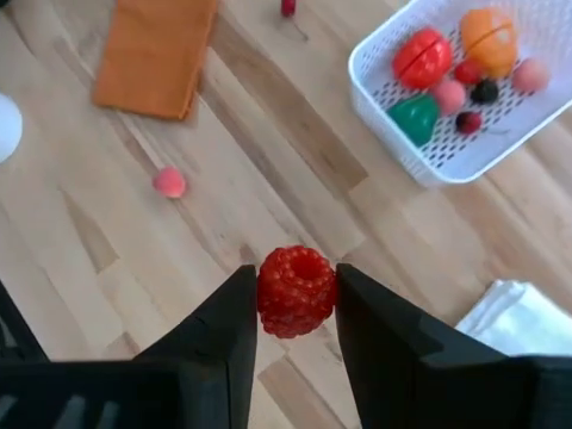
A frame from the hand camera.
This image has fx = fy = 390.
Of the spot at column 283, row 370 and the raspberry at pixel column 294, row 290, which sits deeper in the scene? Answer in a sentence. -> Comparing how far the spot at column 283, row 370 and the raspberry at pixel column 294, row 290 are from the camera, the farther is the spot at column 283, row 370.
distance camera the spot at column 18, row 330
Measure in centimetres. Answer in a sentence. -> Looking through the camera, the spot at column 18, row 330 is about 41.9 centimeters away.
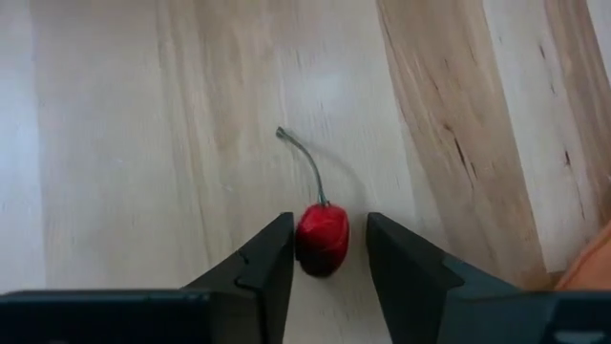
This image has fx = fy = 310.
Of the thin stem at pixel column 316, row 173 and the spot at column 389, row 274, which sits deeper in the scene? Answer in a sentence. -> Comparing how far the thin stem at pixel column 316, row 173 and the spot at column 389, row 274 are from the camera, the farther is the thin stem at pixel column 316, row 173.
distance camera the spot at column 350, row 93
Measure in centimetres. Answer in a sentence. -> Looking through the camera, the spot at column 350, row 93 is about 11.9 centimeters away.
